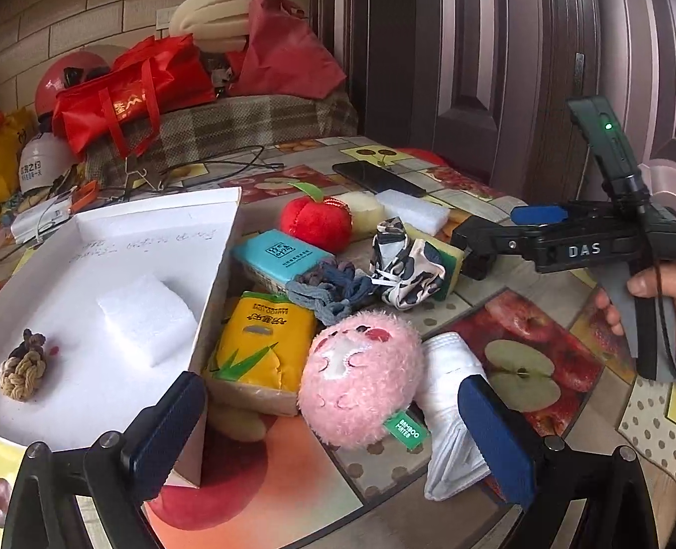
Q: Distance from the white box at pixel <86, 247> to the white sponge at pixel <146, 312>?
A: 22.8 cm
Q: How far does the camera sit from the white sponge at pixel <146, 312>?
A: 18.3 cm
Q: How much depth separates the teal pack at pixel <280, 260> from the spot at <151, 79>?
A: 25.6 cm
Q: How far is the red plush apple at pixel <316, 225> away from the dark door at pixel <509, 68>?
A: 69.7 cm
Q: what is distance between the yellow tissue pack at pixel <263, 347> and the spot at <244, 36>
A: 88.6 cm
